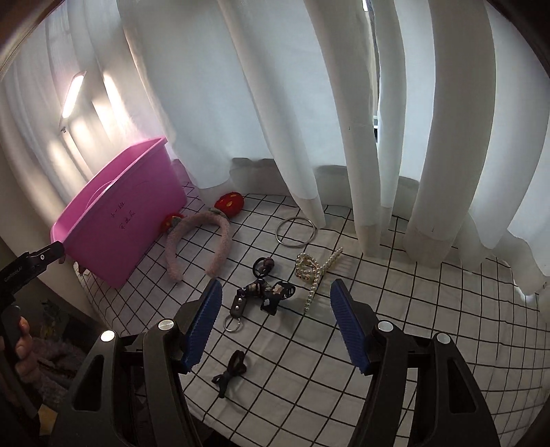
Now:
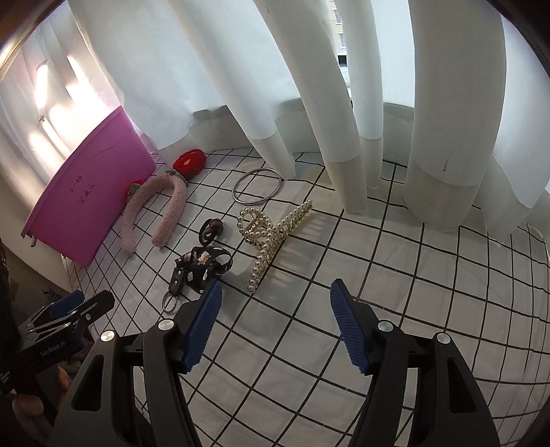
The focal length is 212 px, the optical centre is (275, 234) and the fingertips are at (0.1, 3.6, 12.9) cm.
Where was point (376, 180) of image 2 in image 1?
[385, 231]
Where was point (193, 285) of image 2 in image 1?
[268, 309]
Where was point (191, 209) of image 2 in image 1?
[239, 247]
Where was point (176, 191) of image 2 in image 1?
[226, 230]
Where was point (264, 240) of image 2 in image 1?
[314, 276]
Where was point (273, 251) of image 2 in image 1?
[318, 283]
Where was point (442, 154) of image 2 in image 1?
[432, 219]
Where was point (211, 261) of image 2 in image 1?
[284, 291]
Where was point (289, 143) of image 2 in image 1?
[319, 197]
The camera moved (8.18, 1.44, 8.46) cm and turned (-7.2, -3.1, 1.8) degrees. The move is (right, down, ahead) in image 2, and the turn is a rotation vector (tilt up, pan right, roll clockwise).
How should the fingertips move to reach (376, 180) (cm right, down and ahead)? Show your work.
Same point in image 1: (385, 231)
Lens distortion: too large to triangulate
Depth ≈ 22.4 cm
Right of the camera ≈ 11.8 cm
Down from the camera ≈ -6.3 cm
From the fingertips = (right, down, depth) − fingertips = (11.8, -6.3, 22.4) − (0.1, 3.6, 12.9) = (11.7, -9.9, 9.5) cm
Would the fingertips close on that exact spot? no
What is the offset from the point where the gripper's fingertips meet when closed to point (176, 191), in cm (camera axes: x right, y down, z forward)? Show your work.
Same point in image 1: (226, 230)
Lens distortion: too large to triangulate
Depth ≈ 29.8 cm
Right of the camera ≈ -15.3 cm
Down from the camera ≈ -6.7 cm
From the fingertips = (right, down, depth) − fingertips = (-15.3, -6.7, 29.8) − (0.1, 3.6, 12.9) = (-15.4, -10.3, 16.9) cm
Would the fingertips close on that exact spot? no
